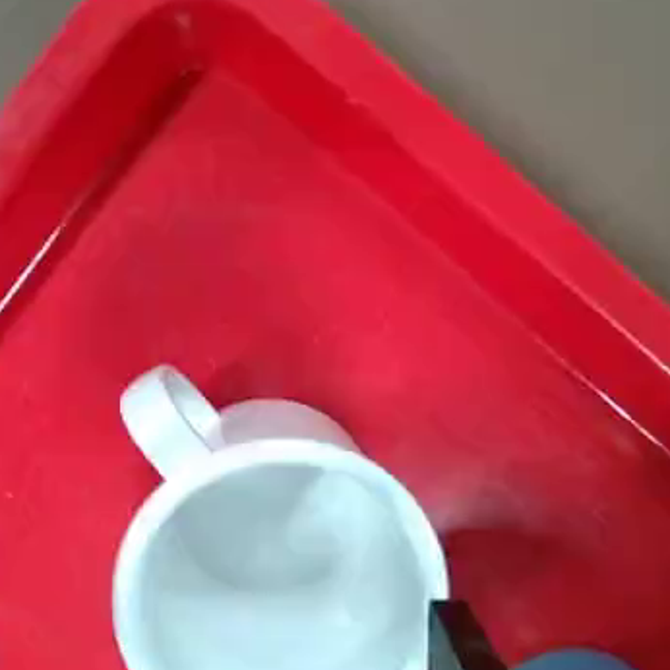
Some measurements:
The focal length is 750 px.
up or down in the picture so the gripper points at the red tray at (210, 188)
A: up B: down
A
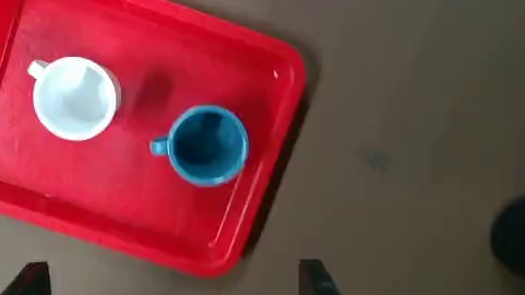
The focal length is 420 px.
up or down in the picture so the gripper points at the white cup at (76, 92)
A: down B: up
B
